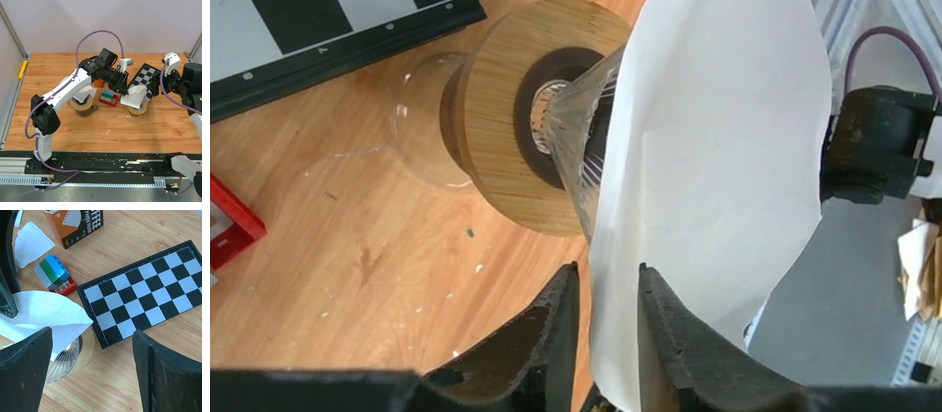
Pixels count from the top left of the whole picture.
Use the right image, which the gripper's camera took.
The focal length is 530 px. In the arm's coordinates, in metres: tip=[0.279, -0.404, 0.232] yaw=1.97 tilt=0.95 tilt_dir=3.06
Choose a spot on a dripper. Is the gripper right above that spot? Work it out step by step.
Dripper: at (496, 97)
Where the gripper would land: (416, 212)
Error right in the picture ≈ -0.005 m (measured parallel to the ground, though from here the point appears right of the landing spot)
Error up in the picture ≈ 0.055 m
Picture right, in the arm's axes = (cos(yaw), sin(yaw)) = (cos(1.97), sin(1.97)) = (-0.389, 0.921)
Picture up, in the arm's axes = (-sin(yaw), cos(yaw)) = (-0.921, -0.389)
Move = error right × picture right + error up × picture up = -0.005 × (-0.389, 0.921) + 0.055 × (-0.921, -0.389) = (-0.049, -0.026) m
Goal = tip + move = (0.279, -0.404) + (-0.049, -0.026) = (0.230, -0.430) m
Distance to move = √((-0.049)² + (-0.026)²) = 0.055 m
Lined up (within 0.02 m)? 0.055 ≥ 0.02, so no
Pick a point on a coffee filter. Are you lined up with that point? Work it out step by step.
Coffee filter: at (708, 121)
Where the gripper would land: (416, 212)
Error right in the picture ≈ 0.020 m
Error up in the picture ≈ 0.043 m
Picture right, in the arm's axes = (cos(yaw), sin(yaw)) = (cos(1.97), sin(1.97)) = (-0.389, 0.921)
Picture up, in the arm's axes = (-sin(yaw), cos(yaw)) = (-0.921, -0.389)
Move = error right × picture right + error up × picture up = 0.020 × (-0.389, 0.921) + 0.043 × (-0.921, -0.389) = (-0.047, 0.002) m
Goal = tip + move = (0.279, -0.404) + (-0.047, 0.002) = (0.232, -0.402) m
Distance to move = √((-0.047)² + 0.002²) = 0.047 m
Lined up (within 0.02 m)? 0.047 ≥ 0.02, so no
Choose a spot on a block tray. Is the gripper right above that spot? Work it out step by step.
Block tray: at (220, 213)
Where the gripper would land: (416, 212)
Error right in the picture ≈ -0.099 m
Error up in the picture ≈ 0.004 m
Picture right, in the arm's axes = (cos(yaw), sin(yaw)) = (cos(1.97), sin(1.97)) = (-0.389, 0.921)
Picture up, in the arm's axes = (-sin(yaw), cos(yaw)) = (-0.921, -0.389)
Move = error right × picture right + error up × picture up = -0.099 × (-0.389, 0.921) + 0.004 × (-0.921, -0.389) = (0.035, -0.093) m
Goal = tip + move = (0.279, -0.404) + (0.035, -0.093) = (0.314, -0.497) m
Distance to move = √(0.035² + (-0.093)²) = 0.099 m
Lined up (within 0.02 m)? 0.099 ≥ 0.02, so no
